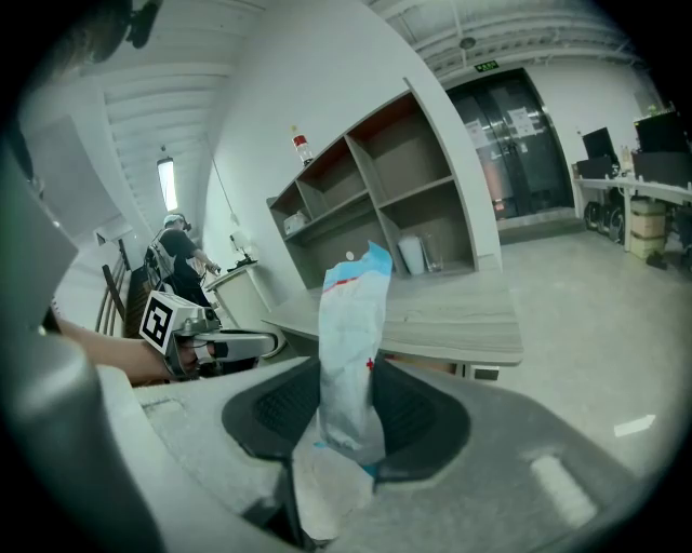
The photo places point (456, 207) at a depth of forty-six centimetres.
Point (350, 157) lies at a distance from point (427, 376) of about seventy-six centimetres.
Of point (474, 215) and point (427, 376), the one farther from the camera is point (474, 215).
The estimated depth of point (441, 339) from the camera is twenty-six centimetres.
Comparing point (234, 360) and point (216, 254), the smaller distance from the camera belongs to point (234, 360).
